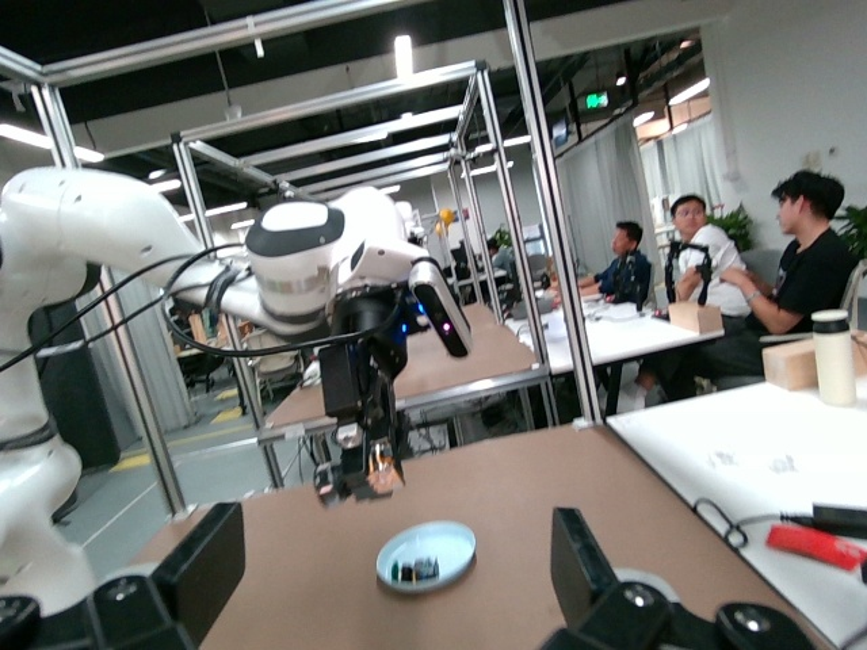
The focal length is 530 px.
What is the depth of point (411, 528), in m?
1.027
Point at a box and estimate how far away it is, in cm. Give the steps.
Position in the image: (699, 318)
Opposite edges: (669, 317), (721, 317)
Apparent span = 721 - 669 = 52 px
True span: about 22.2 cm
Depth = focal length * true span / apparent span = 530 * 22.2 / 52 = 226.3 cm
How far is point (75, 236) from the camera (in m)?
0.588
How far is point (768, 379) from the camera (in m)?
1.421
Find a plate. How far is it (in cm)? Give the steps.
Position in the image: (447, 542)
Opposite edges: (376, 571), (474, 543)
Apparent span = sqrt((474 - 376)^2 + (571 - 543)^2) = 102 px
True span: about 18.0 cm
Depth = focal length * true span / apparent span = 530 * 18.0 / 102 = 93.5 cm
